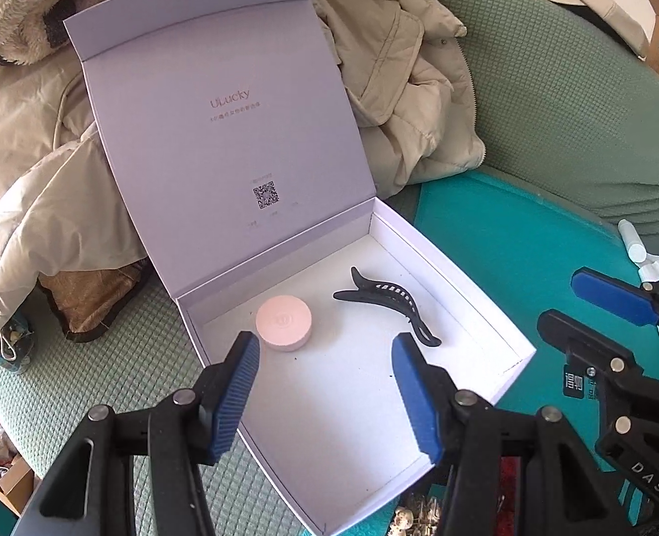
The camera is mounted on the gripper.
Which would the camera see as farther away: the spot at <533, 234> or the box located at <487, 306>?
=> The spot at <533, 234>.
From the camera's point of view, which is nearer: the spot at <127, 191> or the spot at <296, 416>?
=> The spot at <127, 191>.
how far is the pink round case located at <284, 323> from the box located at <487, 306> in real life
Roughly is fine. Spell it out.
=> One hundred eighty-two millimetres.
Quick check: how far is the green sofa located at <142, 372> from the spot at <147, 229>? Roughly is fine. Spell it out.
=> One hundred forty-eight millimetres.
